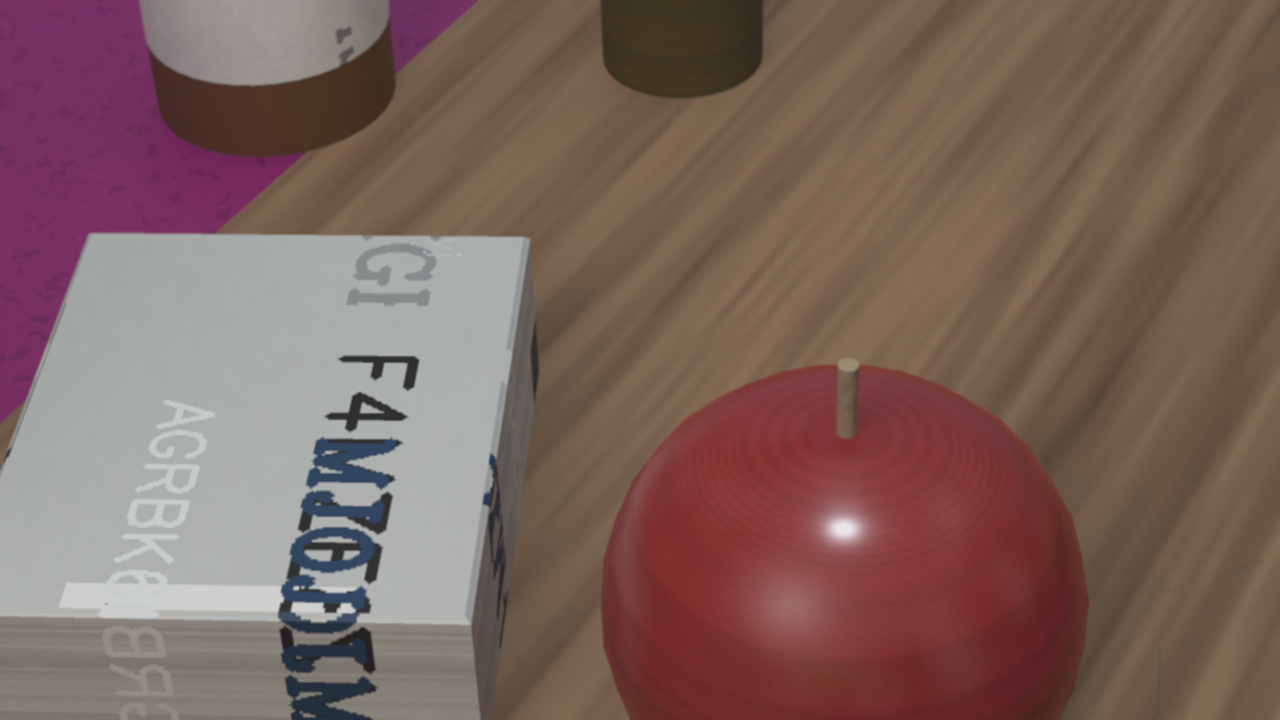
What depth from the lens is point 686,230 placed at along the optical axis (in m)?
0.439

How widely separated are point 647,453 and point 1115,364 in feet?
0.247

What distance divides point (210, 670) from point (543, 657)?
4.9 cm

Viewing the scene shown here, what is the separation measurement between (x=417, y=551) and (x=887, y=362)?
0.101 meters

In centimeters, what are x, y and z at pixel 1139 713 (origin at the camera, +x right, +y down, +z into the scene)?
(6.7, 4.7, 34.9)

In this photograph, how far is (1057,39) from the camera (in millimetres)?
482

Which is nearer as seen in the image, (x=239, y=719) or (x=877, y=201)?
(x=239, y=719)

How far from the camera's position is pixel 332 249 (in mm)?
391

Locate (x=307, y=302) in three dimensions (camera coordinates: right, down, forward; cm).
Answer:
(-4.8, -0.8, 38.1)

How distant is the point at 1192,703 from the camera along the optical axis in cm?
35.1

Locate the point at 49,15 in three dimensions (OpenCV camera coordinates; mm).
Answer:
(-113, -66, 501)

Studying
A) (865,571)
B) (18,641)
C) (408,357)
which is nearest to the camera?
(865,571)

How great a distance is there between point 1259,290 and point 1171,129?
47 mm

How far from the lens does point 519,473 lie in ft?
1.255

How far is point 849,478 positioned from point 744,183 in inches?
5.94

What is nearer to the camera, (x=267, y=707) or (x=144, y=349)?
(x=267, y=707)

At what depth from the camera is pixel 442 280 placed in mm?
384

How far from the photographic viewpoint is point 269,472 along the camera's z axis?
1.153 ft

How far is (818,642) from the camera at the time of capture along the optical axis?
11.73 inches

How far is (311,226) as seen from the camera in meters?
0.443

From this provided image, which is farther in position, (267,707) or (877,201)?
(877,201)

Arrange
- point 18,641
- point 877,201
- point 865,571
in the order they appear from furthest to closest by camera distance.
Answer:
point 877,201 → point 18,641 → point 865,571
